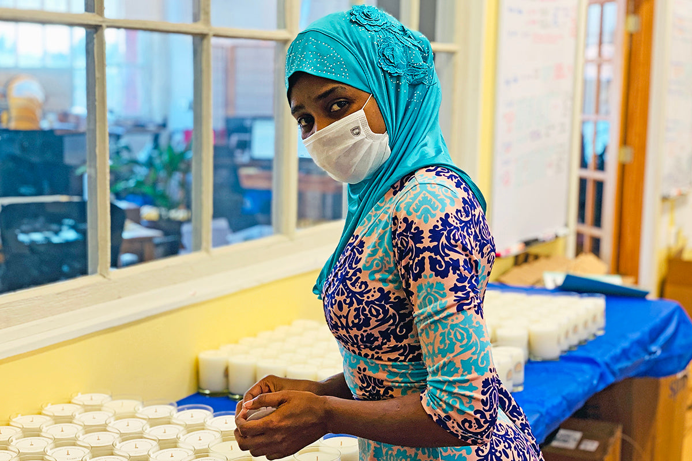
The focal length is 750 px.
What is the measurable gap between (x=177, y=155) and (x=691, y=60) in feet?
13.2

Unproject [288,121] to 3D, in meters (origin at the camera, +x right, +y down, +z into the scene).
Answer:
(-0.18, -0.34, 2.36)

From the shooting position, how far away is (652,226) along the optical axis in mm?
4941

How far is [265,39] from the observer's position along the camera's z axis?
2.17 metres

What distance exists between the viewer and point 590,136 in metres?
5.07

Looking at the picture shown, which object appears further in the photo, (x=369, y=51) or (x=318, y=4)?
(x=318, y=4)

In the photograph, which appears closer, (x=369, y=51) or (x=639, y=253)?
(x=369, y=51)

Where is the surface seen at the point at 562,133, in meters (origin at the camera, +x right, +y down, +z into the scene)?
(1.10, -0.49, 3.80)

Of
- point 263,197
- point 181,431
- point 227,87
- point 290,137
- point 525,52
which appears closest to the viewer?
point 181,431

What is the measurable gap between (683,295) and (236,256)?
370 cm

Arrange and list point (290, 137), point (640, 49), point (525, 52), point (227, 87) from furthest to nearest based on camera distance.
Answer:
1. point (227, 87)
2. point (640, 49)
3. point (525, 52)
4. point (290, 137)

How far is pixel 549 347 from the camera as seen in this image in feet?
7.63

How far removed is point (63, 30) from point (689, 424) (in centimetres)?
687

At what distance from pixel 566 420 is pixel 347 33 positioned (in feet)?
6.18

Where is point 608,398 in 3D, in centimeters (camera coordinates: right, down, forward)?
(96, 61, 273)

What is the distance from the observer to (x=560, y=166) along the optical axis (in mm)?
3834

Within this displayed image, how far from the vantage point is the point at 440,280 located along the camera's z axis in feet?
3.11

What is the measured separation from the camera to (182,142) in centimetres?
762

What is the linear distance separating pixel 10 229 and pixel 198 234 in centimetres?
239

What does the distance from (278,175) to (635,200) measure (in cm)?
336

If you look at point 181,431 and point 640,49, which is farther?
point 640,49

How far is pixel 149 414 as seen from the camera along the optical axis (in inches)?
63.4

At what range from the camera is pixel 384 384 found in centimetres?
110
